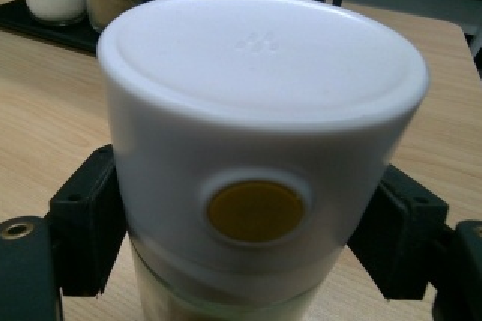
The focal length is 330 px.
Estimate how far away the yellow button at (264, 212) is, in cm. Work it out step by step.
Real size ≈ 1.4 cm
Edge pixels: (207, 212), (304, 212)
Size in pixels = 304 - 207 = 97 px
Distance = focal length · real size / size in pixels = 330 · 1.4 / 97 = 4.8 cm
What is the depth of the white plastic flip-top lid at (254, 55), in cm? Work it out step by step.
Real size ≈ 4.9 cm
Edge pixels: (100, 42), (426, 70)
Size in pixels = √((426 - 100)² + (70 - 42)²) = 327 px
Distance = focal length · real size / size in pixels = 330 · 4.9 / 327 = 4.9 cm
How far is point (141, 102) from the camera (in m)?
0.042
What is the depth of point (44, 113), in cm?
26.0
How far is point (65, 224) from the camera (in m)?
0.064
